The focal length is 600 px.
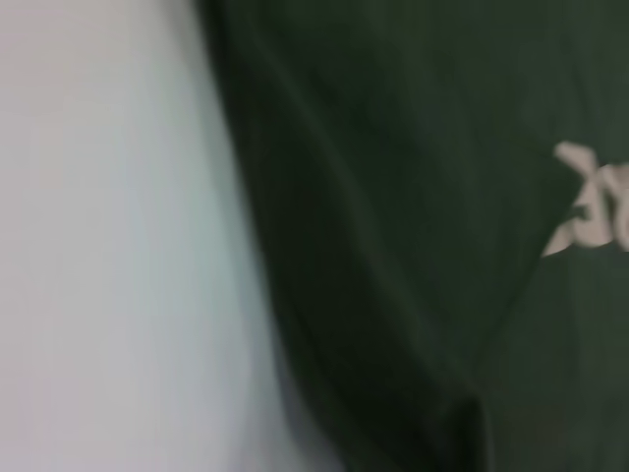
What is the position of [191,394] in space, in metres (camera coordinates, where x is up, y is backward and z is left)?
(-0.046, -0.179, 0.035)

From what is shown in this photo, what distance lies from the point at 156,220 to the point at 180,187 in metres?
0.014

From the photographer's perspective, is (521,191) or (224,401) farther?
(521,191)

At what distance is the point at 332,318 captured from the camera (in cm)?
20.4

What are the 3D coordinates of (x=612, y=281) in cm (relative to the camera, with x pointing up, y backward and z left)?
(-2.1, -30.3, -15.3)

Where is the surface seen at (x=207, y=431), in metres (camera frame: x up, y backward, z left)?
(-0.057, -0.179, 0.030)

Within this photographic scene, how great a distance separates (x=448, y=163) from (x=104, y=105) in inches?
5.62

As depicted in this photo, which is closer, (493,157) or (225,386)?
(225,386)

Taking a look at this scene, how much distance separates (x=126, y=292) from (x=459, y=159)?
0.511 ft

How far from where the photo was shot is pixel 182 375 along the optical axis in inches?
7.02

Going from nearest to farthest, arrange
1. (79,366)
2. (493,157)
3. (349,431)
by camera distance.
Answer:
(79,366) → (349,431) → (493,157)

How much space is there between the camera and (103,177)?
0.180m

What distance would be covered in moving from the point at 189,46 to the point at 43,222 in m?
0.080

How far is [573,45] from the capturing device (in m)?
0.342

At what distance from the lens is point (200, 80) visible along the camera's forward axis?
0.206 meters

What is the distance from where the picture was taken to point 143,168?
0.187 meters

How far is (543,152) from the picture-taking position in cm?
30.0

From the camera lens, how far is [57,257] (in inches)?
6.58

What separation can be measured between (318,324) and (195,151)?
7.1 centimetres

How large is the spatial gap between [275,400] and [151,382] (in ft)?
0.135

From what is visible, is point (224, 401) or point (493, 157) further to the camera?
point (493, 157)

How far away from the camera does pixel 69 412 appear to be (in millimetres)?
160

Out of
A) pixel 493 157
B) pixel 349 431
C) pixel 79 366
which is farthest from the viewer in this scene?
pixel 493 157
